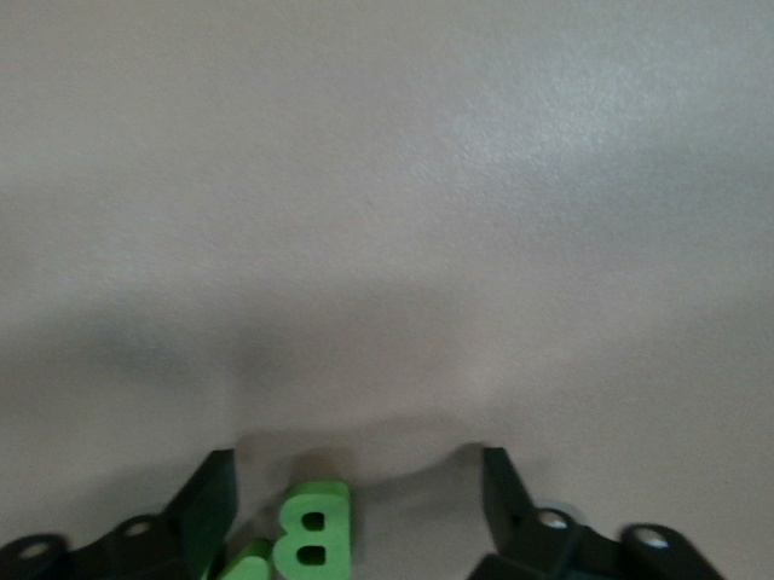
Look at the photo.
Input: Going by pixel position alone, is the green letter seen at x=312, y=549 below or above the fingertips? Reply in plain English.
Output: In the picture, the green letter seen at x=312, y=549 is below the fingertips.
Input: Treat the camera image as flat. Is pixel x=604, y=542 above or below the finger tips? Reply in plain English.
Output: In the camera image, pixel x=604, y=542 is below the finger tips.
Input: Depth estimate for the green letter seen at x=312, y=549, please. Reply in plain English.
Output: The z-distance from the camera to the green letter seen at x=312, y=549 is 157 mm.
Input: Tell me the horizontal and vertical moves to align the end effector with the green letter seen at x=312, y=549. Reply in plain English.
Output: The horizontal and vertical correction to target the green letter seen at x=312, y=549 is 15 mm to the left and 26 mm down.
